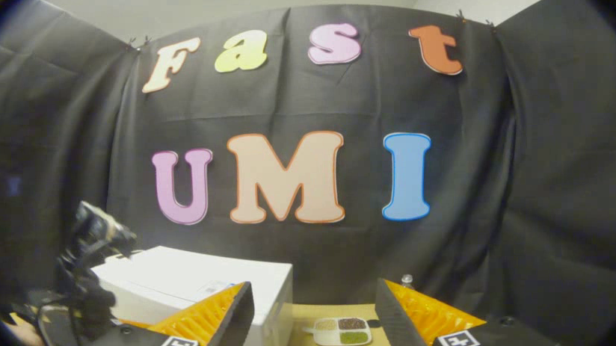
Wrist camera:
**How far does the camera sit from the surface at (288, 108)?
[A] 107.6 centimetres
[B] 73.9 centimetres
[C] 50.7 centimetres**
B

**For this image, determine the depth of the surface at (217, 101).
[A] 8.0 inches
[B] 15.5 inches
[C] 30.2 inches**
C

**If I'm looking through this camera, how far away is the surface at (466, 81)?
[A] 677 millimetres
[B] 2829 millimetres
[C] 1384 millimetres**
A

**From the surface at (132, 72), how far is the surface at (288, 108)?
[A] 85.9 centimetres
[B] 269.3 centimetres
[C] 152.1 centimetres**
A

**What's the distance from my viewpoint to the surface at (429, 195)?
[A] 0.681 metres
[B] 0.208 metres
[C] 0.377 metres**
A

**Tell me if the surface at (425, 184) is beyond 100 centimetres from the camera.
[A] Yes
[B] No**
B

